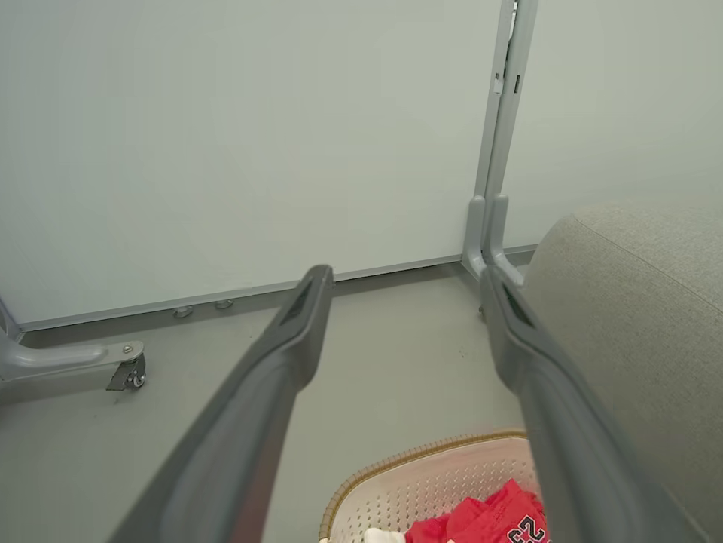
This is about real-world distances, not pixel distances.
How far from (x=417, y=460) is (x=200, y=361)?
498 millimetres

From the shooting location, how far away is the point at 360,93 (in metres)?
0.66

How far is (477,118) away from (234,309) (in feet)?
2.24

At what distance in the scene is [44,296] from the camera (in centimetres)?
70.8

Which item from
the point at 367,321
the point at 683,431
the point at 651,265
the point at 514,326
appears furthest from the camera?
the point at 367,321

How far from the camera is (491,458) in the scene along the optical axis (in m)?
0.45

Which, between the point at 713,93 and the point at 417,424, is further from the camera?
the point at 713,93

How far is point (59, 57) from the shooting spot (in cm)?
53.1

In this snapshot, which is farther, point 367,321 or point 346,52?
point 367,321

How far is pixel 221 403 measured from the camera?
6.8 centimetres

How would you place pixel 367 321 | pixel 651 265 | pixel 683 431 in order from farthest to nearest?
pixel 367 321
pixel 651 265
pixel 683 431

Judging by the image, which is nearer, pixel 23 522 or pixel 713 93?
pixel 23 522

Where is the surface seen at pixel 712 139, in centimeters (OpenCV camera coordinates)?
(99.3, -37.6, 92.1)

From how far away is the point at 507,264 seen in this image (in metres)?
0.89

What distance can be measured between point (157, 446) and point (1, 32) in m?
0.63

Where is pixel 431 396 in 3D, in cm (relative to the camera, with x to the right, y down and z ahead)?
(12.8, 22.6, 66.5)

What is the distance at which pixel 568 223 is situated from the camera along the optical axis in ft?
1.82

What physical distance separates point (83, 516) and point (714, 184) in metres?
1.67

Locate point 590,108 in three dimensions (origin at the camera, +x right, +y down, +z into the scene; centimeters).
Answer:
(52.8, -37.7, 78.9)

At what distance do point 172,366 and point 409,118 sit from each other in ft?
2.17

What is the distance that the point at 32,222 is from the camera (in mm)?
638

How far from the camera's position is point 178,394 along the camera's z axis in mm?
688

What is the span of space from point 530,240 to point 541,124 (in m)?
0.31
